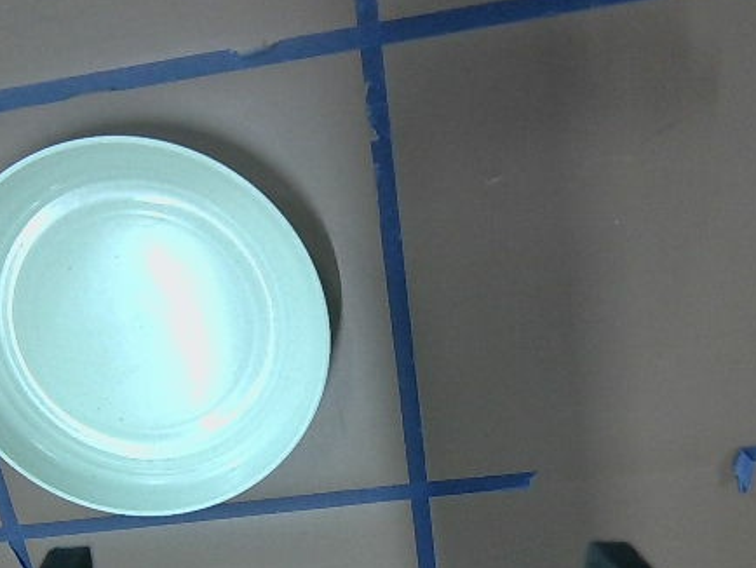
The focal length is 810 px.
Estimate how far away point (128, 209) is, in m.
0.394
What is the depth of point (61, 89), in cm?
38.5
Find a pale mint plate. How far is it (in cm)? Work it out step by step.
Pixel: (135, 328)
Opposite edges: (132, 138), (132, 513)
Size in pixels = 513 - 138 = 375 px
Physical size ≈ 19.6 cm
Distance from the camera = focal length · physical size / size in pixels = 810 · 19.6 / 375 = 42.3 cm
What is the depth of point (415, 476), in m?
0.447
